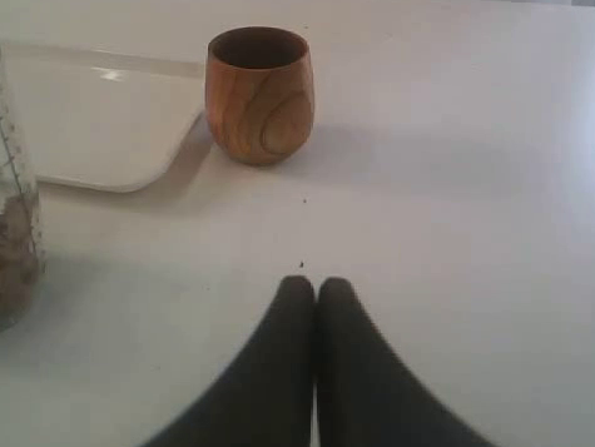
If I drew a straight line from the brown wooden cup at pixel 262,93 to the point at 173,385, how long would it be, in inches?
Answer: 7.1 in or so.
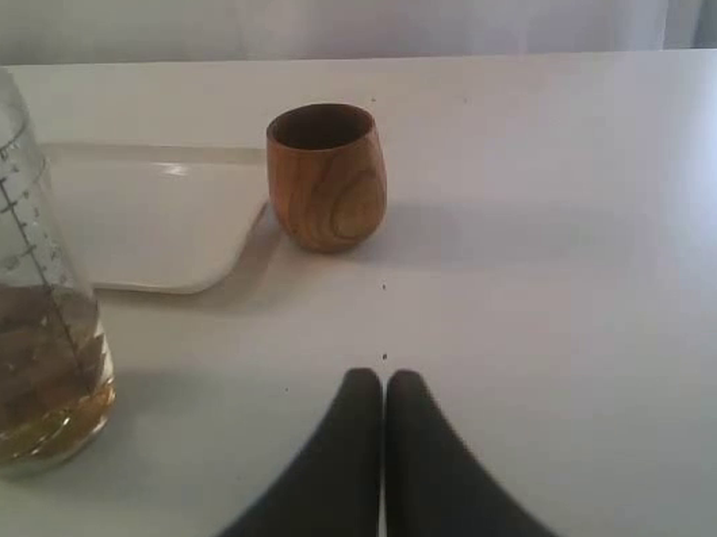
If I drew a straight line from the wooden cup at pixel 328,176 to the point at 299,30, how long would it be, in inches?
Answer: 16.8 in or so.
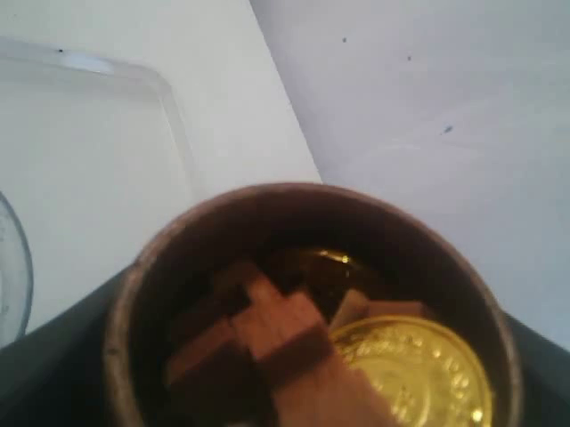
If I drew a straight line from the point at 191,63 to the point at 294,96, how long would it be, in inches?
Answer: 8.4 in or so.
